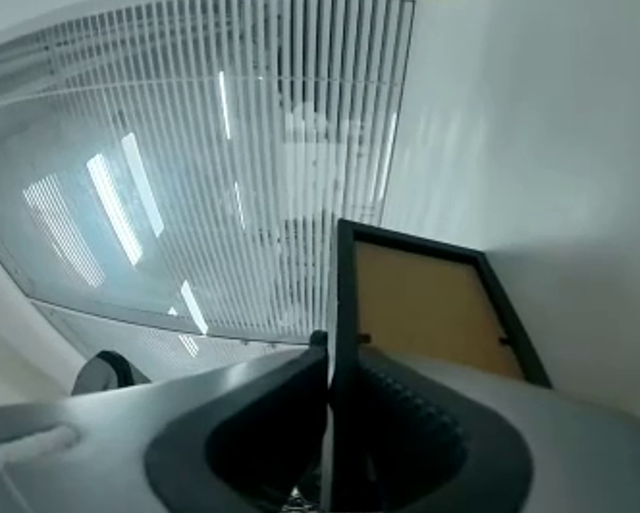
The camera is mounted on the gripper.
[request] Say the depth of the spot at pixel [479, 41]. Use mm. Reply in plain English.
[reply] Judging by eye, the spot at pixel [479, 41] is 177 mm from the camera.
[request] Let me know how far beyond the spot at pixel [324, 74] the spot at pixel [390, 153] sits along the viewing direction. Use mm. Reply in plain English.
[reply] The camera's distance to the spot at pixel [390, 153] is greater than its distance to the spot at pixel [324, 74] by 102 mm.
[request] Distance of the spot at pixel [245, 35] from the lens? Use mm. Reply in plain English.
[reply] The estimated depth of the spot at pixel [245, 35] from the camera is 436 mm.
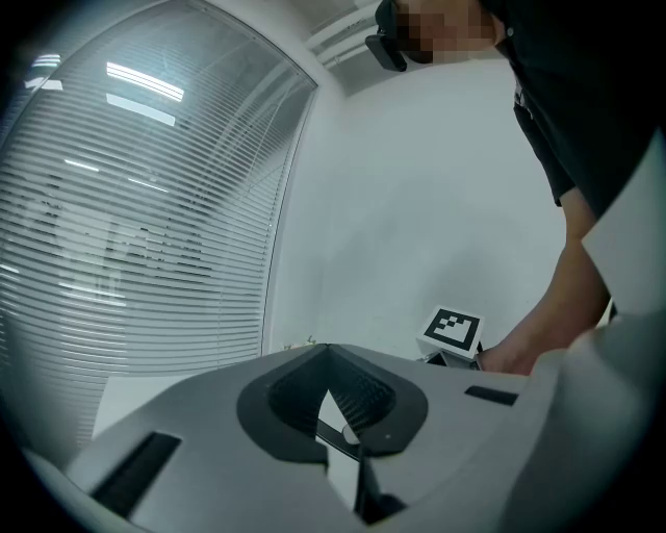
[request] Say the depth of the spot at pixel [263, 300]. Use mm. Reply in plain English.
[reply] Judging by eye, the spot at pixel [263, 300] is 602 mm from the camera.
[request] Distance of the spot at pixel [408, 353] from the lens? Use mm. Reply in plain English.
[reply] The estimated depth of the spot at pixel [408, 353] from the camera is 568 mm.
